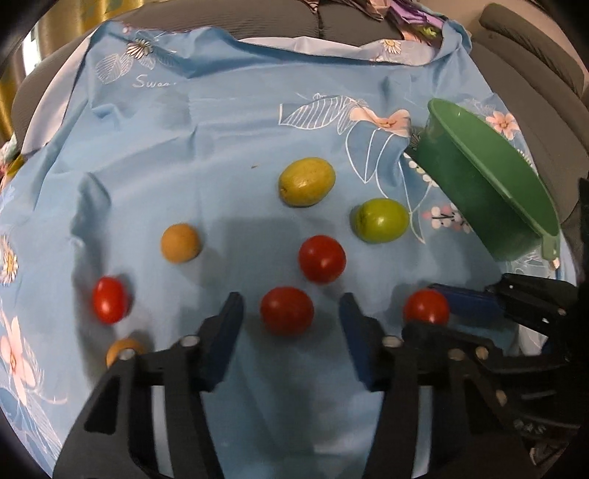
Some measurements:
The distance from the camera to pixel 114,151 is 6 inches.
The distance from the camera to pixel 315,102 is 8 inches.
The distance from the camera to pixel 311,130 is 8 inches.
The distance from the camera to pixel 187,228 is 5 inches.
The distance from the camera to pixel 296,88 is 11 inches.
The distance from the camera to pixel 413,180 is 7 inches.
